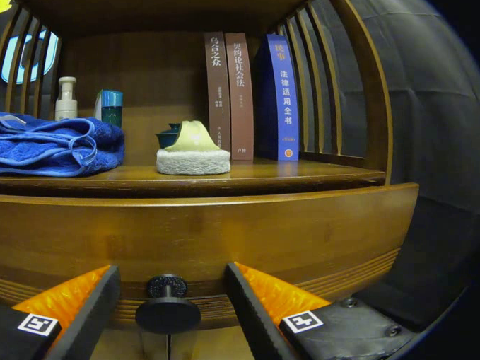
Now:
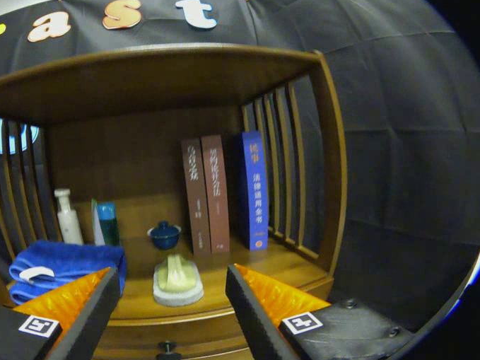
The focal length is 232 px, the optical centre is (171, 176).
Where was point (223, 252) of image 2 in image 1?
[245, 159]
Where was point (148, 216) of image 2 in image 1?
[159, 124]
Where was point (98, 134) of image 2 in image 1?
[117, 45]
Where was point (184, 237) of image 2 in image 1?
hidden
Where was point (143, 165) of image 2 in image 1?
[160, 76]
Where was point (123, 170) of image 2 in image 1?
[137, 79]
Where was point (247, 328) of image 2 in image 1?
on the gripper
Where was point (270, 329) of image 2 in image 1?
on the gripper
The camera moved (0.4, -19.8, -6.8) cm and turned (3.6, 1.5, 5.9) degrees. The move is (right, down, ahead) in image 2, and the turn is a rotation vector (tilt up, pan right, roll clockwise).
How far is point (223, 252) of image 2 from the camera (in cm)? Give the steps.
Match in image 1: (245, 159)
Lens distortion: too large to triangulate
Depth by eye ≈ 43.8 cm
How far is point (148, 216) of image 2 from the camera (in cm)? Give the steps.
Match in image 1: (159, 124)
Lens distortion: too large to triangulate
Depth by eye ≈ 57.8 cm
